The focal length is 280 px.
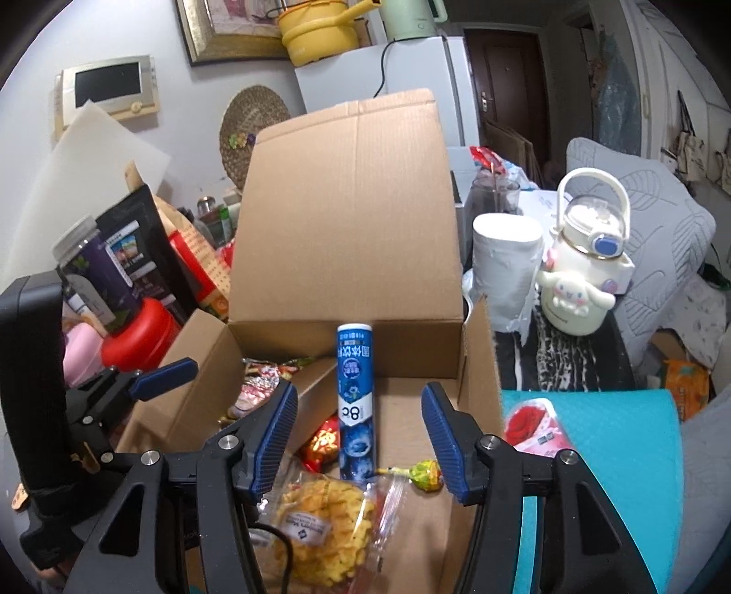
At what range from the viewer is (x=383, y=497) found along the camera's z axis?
15.7 cm

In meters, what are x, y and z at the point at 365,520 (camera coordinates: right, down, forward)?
(0.004, 0.127, 0.138)

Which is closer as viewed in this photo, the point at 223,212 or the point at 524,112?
the point at 223,212

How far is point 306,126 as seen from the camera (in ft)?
0.897

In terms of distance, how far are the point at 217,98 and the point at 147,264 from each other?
535mm

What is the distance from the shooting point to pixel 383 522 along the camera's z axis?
0.140m

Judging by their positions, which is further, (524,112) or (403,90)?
(524,112)

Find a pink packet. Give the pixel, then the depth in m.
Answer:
[535, 425], 0.198 m

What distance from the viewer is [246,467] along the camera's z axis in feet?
0.224

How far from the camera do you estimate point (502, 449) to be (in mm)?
70

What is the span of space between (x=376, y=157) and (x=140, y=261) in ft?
0.926

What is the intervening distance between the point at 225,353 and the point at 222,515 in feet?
0.800

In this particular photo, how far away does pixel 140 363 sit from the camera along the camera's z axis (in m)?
0.206

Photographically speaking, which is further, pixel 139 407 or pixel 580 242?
pixel 580 242

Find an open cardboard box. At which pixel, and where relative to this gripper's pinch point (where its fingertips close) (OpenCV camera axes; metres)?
(475,366), offset (0.073, -0.002, 0.037)

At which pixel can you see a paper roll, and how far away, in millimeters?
(503, 265), 252 millimeters

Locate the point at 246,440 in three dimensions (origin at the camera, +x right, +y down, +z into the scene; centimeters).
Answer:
(-3.6, 4.1, 7.8)

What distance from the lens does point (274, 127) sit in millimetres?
289

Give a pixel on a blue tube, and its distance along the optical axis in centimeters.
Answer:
(354,393), 20.1 centimeters

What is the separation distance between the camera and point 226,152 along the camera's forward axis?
39.1 cm

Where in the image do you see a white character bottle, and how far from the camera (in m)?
(580, 256), 0.215 m

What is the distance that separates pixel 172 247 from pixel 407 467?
12.97 inches

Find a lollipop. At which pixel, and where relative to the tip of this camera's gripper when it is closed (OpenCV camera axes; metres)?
(425, 475), offset (0.049, 0.088, 0.055)
